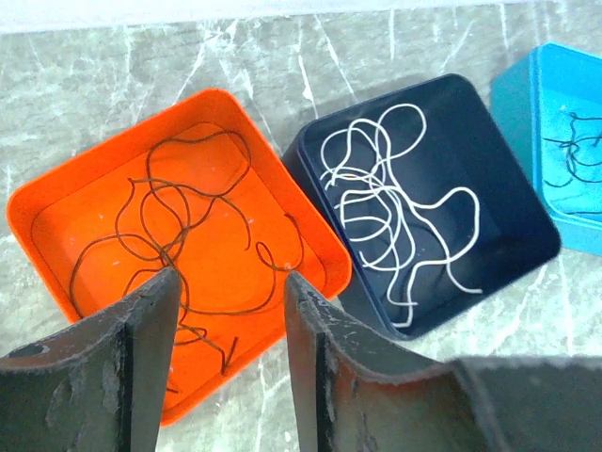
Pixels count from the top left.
With respect to the fingers, the dark blue tray located at (463, 155) is located on the right.
For the fingers to line up with the orange tray located at (64, 207), the hand should shift 141 millimeters to the left.
The gripper's remaining advance to be level with the dark blue tray located at (463, 155) is 226 millimeters.
The forward distance from the fingertips along the approach axis to the orange tray located at (64, 207) is 134 millimeters.
